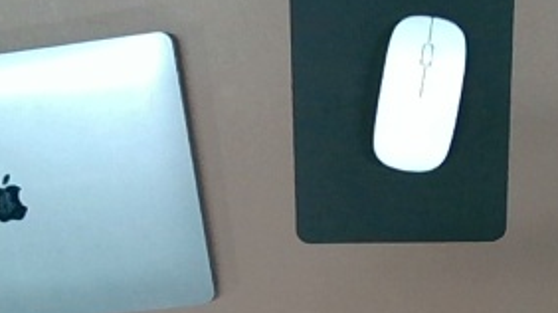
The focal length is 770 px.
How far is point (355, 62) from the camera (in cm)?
57.5
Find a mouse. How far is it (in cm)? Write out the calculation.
Position in the image: (422, 80)
Edge pixels: (407, 172), (433, 17)
Size in the image = sqrt((433 - 407)**2 + (172 - 17)**2) = 157 px
True size ~ 11.3 cm
Distance from the camera = focal length * true size / size in the image = 770 * 11.3 / 157 = 55.4 cm
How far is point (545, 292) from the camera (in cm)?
61.6
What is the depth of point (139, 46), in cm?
56.7
